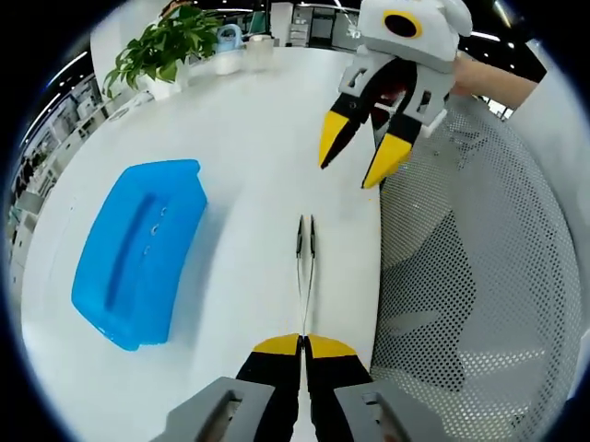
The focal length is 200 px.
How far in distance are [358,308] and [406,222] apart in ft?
0.372

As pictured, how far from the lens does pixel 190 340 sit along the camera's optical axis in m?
0.128

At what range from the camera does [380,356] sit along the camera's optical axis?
0.149 meters

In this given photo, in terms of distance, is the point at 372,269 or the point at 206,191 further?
the point at 206,191

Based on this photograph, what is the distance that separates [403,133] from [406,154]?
16 millimetres

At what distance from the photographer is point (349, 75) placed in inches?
4.53

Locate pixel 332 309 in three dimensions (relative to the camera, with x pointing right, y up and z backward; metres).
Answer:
(0.022, -0.057, -0.152)

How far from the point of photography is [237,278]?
0.157m

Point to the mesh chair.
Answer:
(479, 277)

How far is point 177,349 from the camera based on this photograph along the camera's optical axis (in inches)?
4.78

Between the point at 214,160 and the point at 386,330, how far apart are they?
0.284m

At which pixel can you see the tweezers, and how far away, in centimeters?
[300,244], 17.1 centimeters

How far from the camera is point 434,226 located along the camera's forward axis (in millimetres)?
169

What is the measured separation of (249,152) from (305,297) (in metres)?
0.196

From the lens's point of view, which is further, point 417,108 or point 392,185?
point 392,185

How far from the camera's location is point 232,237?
0.573 feet

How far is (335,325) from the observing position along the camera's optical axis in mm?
146

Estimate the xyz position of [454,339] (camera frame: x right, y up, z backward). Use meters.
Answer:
(0.120, -0.081, -0.108)

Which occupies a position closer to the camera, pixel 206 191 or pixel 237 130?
pixel 206 191
